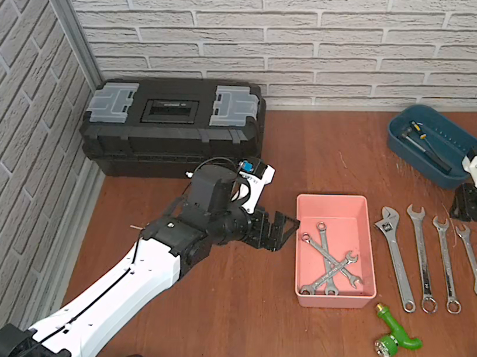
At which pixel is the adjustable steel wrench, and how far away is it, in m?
(387, 225), 0.983 m
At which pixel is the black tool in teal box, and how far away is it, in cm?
(414, 131), 117.0 cm
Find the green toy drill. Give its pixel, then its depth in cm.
(387, 346), 79.4 cm
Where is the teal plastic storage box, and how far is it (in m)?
(422, 137), 1.155 m
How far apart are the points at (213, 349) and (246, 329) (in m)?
0.073
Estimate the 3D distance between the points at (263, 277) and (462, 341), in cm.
42.0
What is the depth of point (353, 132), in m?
1.184
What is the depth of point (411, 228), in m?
0.987
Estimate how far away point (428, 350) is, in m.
0.823
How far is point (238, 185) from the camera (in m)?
0.667
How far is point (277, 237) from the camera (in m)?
0.714
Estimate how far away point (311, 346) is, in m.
0.821
